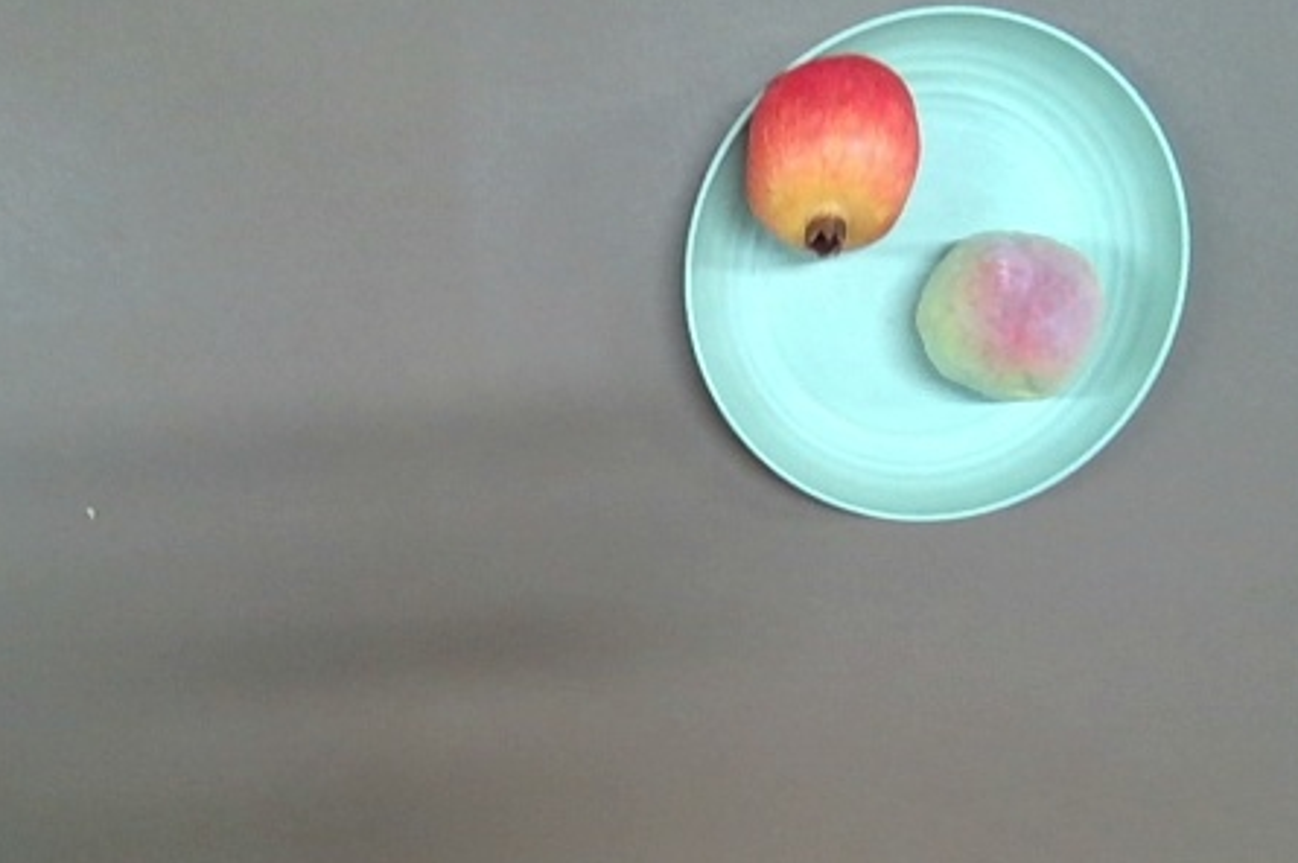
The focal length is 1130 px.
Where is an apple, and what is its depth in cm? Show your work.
Pixel: (832, 153)
Opposite edges: (832, 56), (832, 252)
Size in the image = 252 - 56 = 196 px
Physical size ≈ 7.6 cm
Distance = focal length · physical size / size in the image = 1130 · 7.6 / 196 = 43.8 cm
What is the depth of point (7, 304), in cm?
55.4
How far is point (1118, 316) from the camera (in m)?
0.51
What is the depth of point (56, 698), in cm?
61.4
